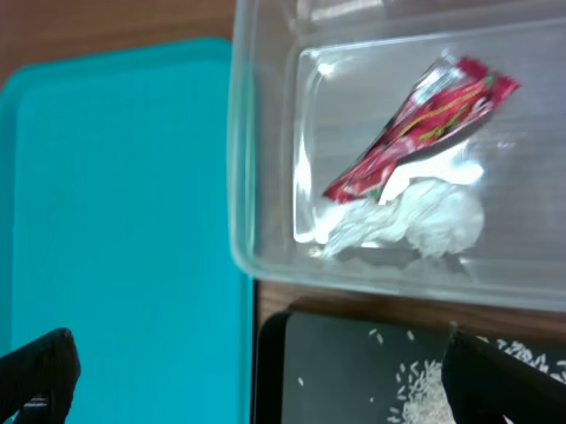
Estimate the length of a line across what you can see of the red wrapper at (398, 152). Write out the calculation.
Physical size ≈ 12.8 cm
Edges: (349, 202), (486, 65)
Size in the image = √((486 − 349)² + (202 − 65)²) = 194 px
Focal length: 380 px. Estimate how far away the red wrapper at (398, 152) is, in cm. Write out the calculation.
Distance = focal length × physical size / size in the image = 380 × 12.8 / 194 = 25.1 cm
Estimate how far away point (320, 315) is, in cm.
30.8
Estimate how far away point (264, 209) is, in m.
0.32
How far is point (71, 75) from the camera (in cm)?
40.0
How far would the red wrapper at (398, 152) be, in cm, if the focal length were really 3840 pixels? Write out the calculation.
Distance = focal length × physical size / size in the image = 3840 × 12.8 / 194 = 253.4 cm
